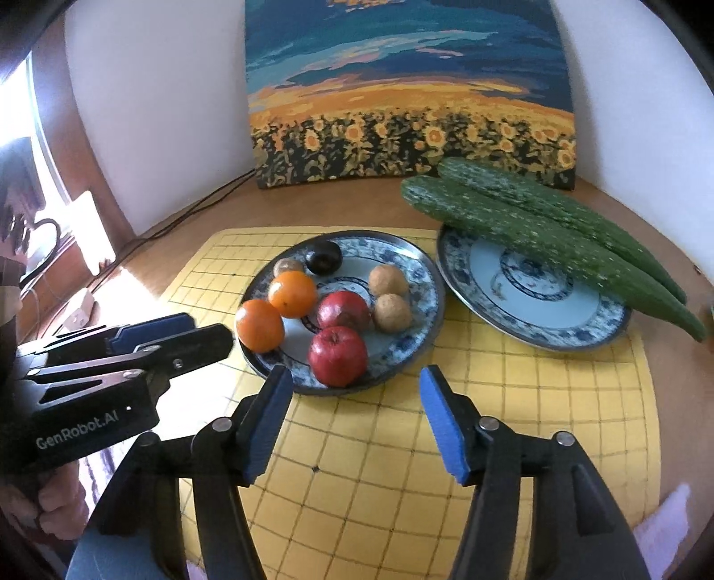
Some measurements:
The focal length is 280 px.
Between the sunflower painting @ column 411, row 98 and the dark plum @ column 324, row 257, the one closer to the camera is the dark plum.
The blue-patterned plate @ column 420, row 272 sits 0.199 m from the camera.
Looking through the camera, pixel column 253, row 521 is about 0.105 m away.
From the blue-patterned plate @ column 420, row 272 to pixel column 422, row 71 it is 0.294 m.
The nearer to the camera, of pixel column 442, row 241 and pixel column 422, row 71, is pixel column 442, row 241.
The depth of pixel column 351, row 170 is 0.358 m.
Checking pixel column 433, row 181 against pixel column 196, row 165, the one with less depth is pixel column 433, row 181.
Pixel column 383, row 426 has a depth from the camera of 0.138 m.
